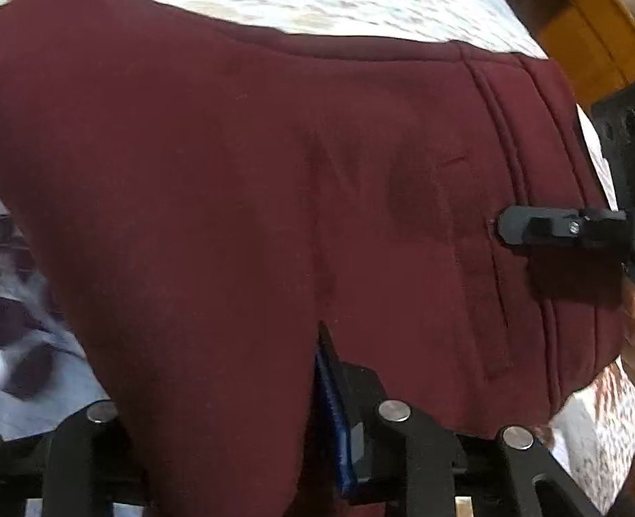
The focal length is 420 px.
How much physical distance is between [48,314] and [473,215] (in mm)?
233

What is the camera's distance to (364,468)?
0.247 ft

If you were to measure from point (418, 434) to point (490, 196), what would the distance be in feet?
0.663

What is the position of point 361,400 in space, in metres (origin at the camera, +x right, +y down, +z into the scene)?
(0.011, 0.033, 0.093)

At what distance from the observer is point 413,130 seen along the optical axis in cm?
23.3

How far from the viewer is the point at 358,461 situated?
0.077m

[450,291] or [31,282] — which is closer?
[31,282]

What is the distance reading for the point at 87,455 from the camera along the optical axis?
0.207 ft

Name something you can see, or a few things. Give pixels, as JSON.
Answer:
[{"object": "maroon pants", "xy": [248, 204]}]

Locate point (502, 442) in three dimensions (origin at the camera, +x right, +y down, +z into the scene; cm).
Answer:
(3.9, 3.7, 7.3)

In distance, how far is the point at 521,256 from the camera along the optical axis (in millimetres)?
244

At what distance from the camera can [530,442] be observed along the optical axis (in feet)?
0.239

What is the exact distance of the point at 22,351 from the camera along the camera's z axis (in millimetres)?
140

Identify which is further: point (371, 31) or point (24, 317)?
point (371, 31)

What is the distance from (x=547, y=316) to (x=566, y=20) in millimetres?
1806

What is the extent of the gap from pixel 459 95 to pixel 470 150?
0.140ft

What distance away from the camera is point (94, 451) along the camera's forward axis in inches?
2.65

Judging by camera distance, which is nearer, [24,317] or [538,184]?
[24,317]
